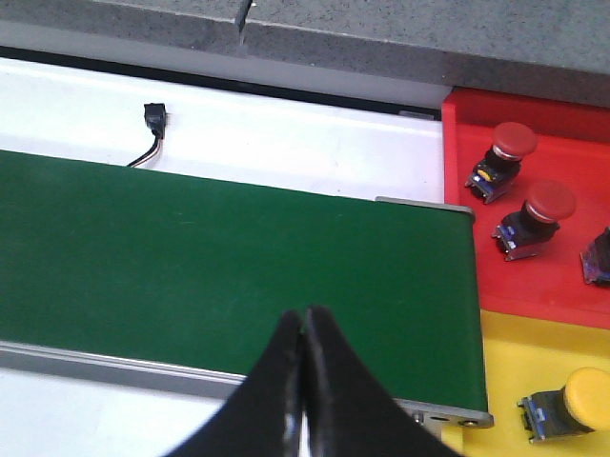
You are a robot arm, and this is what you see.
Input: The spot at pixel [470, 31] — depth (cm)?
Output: 45.8
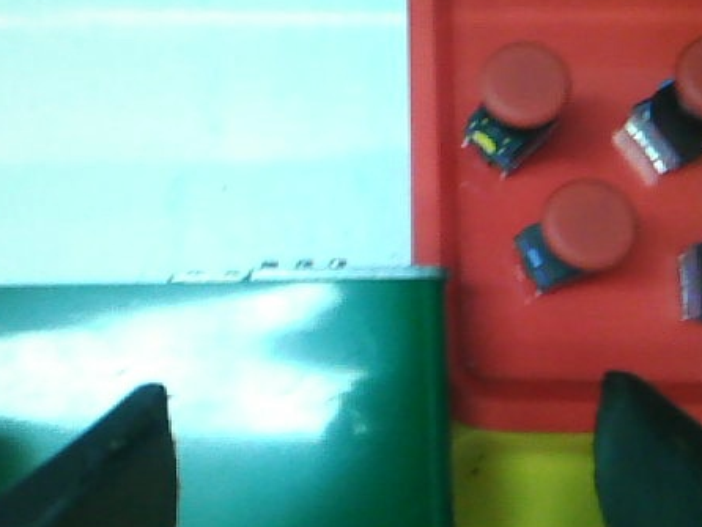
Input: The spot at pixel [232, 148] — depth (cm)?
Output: 39.9
